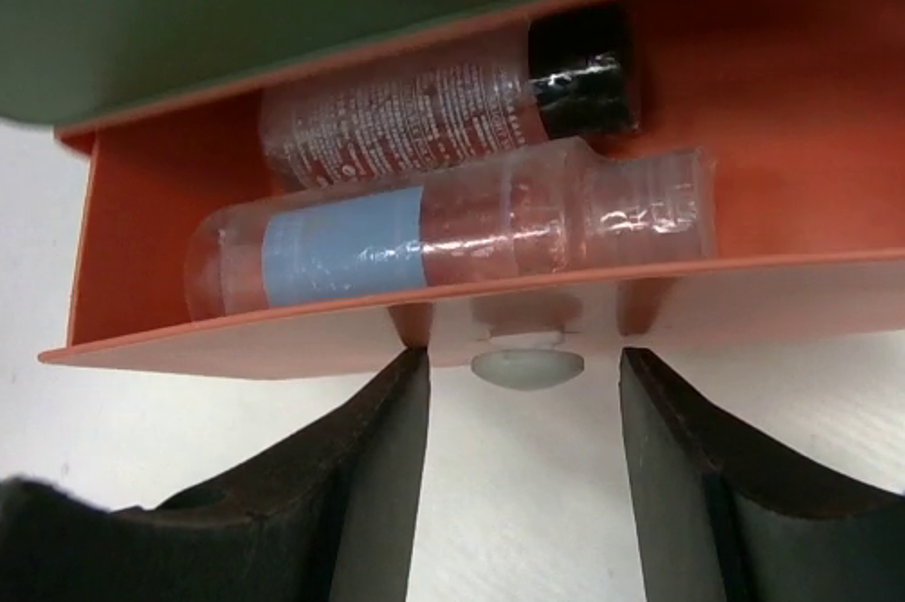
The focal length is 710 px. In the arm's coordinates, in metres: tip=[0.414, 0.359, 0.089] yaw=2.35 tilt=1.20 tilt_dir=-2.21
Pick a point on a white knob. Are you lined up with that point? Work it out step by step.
White knob: at (525, 364)
Spot straight below the gripper: (529, 374)
Error right in the picture ≈ -0.001 m
Error up in the picture ≈ 0.003 m
Picture right, in the arm's axes = (cos(yaw), sin(yaw)) = (cos(2.35), sin(2.35)) = (-0.703, 0.711)
Picture up, in the arm's axes = (-sin(yaw), cos(yaw)) = (-0.711, -0.703)
Move = error right × picture right + error up × picture up = -0.001 × (-0.703, 0.711) + 0.003 × (-0.711, -0.703) = (-0.001, -0.003) m
New position = tip + move = (0.414, 0.359) + (-0.001, -0.003) = (0.413, 0.356) m
Distance to move = √((-0.001)² + (-0.003)²) = 0.003 m
Lined up (within 0.02 m)? 0.003 < 0.02, so yes
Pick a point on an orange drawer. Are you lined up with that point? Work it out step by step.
Orange drawer: at (882, 282)
Spot straight below the gripper: (529, 374)
Error right in the picture ≈ 0.069 m
Error up in the picture ≈ 0.007 m
Picture right, in the arm's axes = (cos(yaw), sin(yaw)) = (cos(2.35), sin(2.35)) = (-0.703, 0.711)
Picture up, in the arm's axes = (-sin(yaw), cos(yaw)) = (-0.711, -0.703)
Move = error right × picture right + error up × picture up = 0.069 × (-0.703, 0.711) + 0.007 × (-0.711, -0.703) = (-0.053, 0.044) m
New position = tip + move = (0.414, 0.359) + (-0.053, 0.044) = (0.361, 0.403) m
Distance to move = √((-0.053)² + 0.044²) = 0.069 m
Lined up (within 0.02 m)? 0.069 ≥ 0.02, so no
